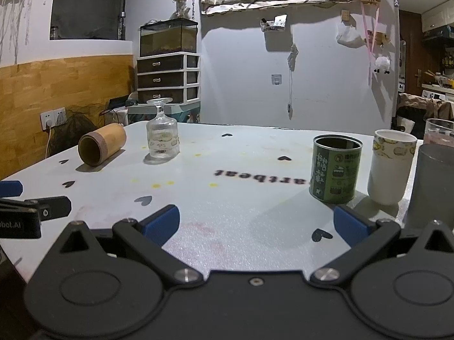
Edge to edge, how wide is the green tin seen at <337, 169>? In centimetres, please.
6.7 cm
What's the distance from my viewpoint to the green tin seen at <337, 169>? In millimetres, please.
303 mm or so.
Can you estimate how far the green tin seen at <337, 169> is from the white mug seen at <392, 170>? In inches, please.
About 3.0 in, straight-line.
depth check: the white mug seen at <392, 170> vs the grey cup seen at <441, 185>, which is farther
The white mug, it's more distant.
